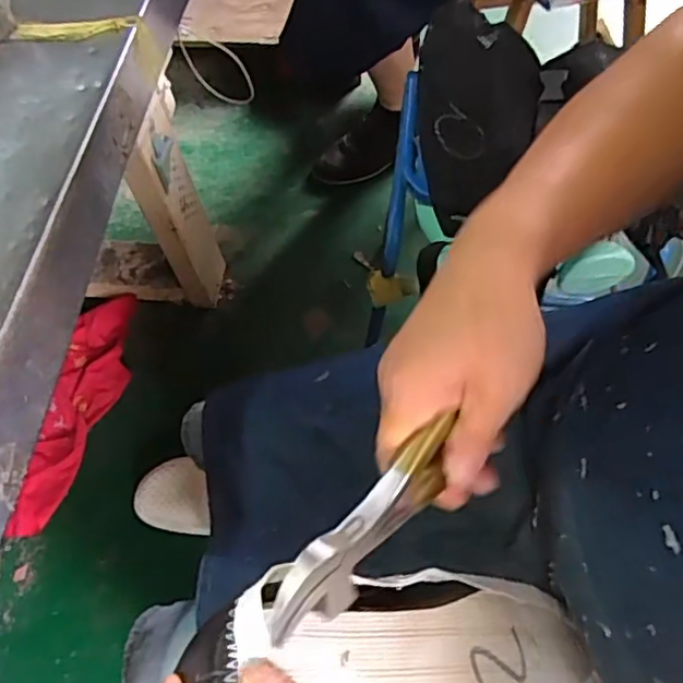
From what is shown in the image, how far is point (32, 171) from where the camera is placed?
1.514 feet

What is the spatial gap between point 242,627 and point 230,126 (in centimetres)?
130.2

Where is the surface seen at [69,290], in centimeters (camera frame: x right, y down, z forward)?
(-18.9, -3.6, 44.6)

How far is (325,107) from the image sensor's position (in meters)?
1.38

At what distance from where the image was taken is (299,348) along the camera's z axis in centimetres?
121.1

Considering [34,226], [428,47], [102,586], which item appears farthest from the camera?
[102,586]

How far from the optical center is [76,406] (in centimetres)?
111.8

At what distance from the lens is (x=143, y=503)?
0.99m

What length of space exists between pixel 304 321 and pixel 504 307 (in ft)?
3.00

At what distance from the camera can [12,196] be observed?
17.86 inches

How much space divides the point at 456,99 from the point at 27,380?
21.08 inches

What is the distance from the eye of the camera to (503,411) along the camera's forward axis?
12.63 inches

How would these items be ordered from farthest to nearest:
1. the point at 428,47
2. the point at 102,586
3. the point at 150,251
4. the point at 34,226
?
the point at 150,251
the point at 102,586
the point at 428,47
the point at 34,226

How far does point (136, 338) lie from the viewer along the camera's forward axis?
1156 mm

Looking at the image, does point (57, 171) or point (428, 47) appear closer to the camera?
point (57, 171)

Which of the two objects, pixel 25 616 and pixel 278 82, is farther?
pixel 278 82

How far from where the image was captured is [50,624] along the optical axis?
3.233 ft

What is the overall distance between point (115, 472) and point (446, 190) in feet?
2.44

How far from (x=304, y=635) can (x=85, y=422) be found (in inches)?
36.01

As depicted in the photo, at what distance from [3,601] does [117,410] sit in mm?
327

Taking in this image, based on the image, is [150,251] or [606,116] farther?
[150,251]

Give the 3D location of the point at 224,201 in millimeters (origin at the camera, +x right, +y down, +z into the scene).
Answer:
(-243, -292, 1324)

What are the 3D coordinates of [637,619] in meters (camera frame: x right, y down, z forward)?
(0.144, 0.134, 0.329)
